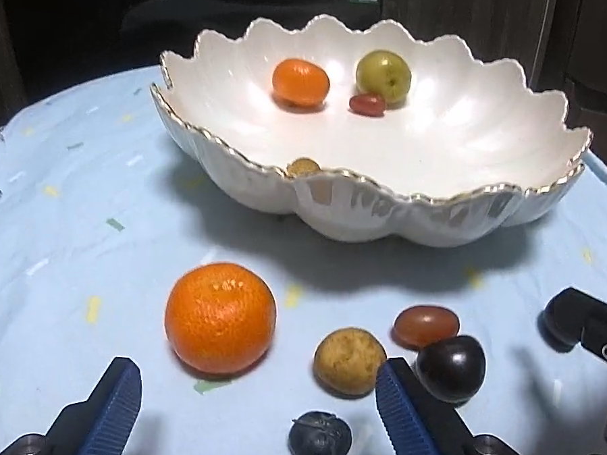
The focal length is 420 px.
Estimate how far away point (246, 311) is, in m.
0.15
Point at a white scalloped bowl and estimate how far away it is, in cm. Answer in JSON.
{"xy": [478, 151], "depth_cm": 27.4}
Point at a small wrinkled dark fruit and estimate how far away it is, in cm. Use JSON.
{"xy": [321, 438], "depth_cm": 13.1}
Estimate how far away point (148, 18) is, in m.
0.54
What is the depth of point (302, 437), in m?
0.13
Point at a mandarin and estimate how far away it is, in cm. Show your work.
Position in the image: (219, 310)
Opposite edges: (220, 262), (220, 375)
Size in pixels = 375 − 262 = 113 px
Actual size ≈ 4.4 cm
Distance = focal length × actual size / size in pixels = 420 × 4.4 / 113 = 16.4 cm
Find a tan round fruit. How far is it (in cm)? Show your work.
Position in the image: (350, 356)
Opposite edges: (335, 391), (361, 329)
Size in pixels = √((361 − 335)² + (391 − 329)²) = 67 px
Actual size ≈ 2.5 cm
Distance = focal length × actual size / size in pixels = 420 × 2.5 / 67 = 15.7 cm
